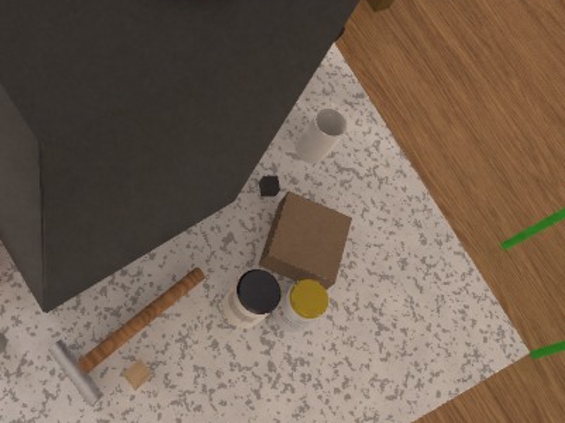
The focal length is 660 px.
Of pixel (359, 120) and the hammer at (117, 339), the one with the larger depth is pixel (359, 120).
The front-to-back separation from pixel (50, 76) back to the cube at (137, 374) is 0.480 m.
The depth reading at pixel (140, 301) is 1.123 m.
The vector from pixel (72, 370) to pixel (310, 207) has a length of 0.496 m.
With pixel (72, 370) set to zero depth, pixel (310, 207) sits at 0.201 m.
